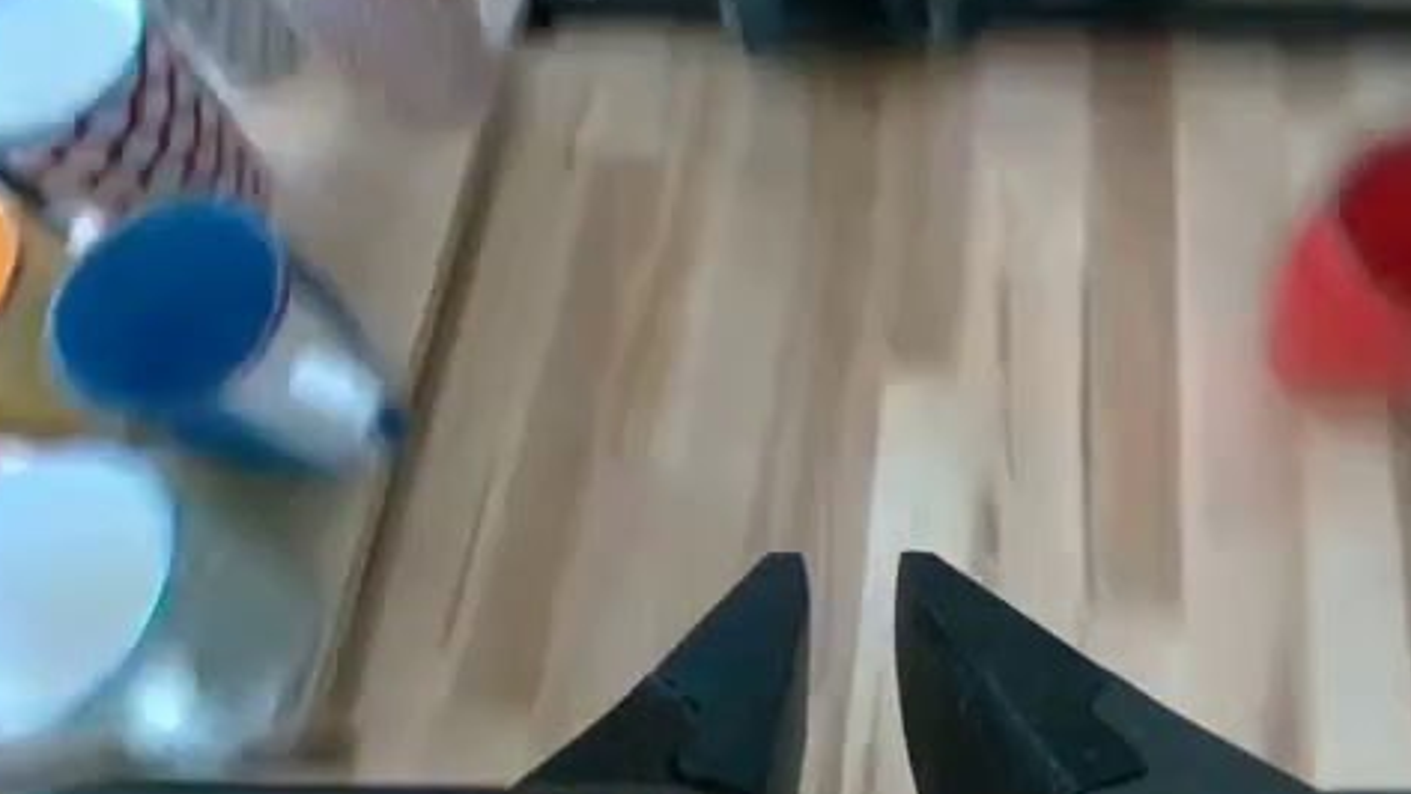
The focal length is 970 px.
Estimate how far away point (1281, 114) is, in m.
0.48
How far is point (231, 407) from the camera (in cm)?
31.9
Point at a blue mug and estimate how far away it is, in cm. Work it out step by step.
Location: (207, 341)
Edges: (160, 424), (312, 272)
Size in the image = sqrt((312 - 160)^2 + (424 - 272)^2) = 215 px
Actual size: about 7.0 cm
Depth = focal length * actual size / size in the image = 970 * 7.0 / 215 = 31.6 cm
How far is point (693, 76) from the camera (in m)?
0.53
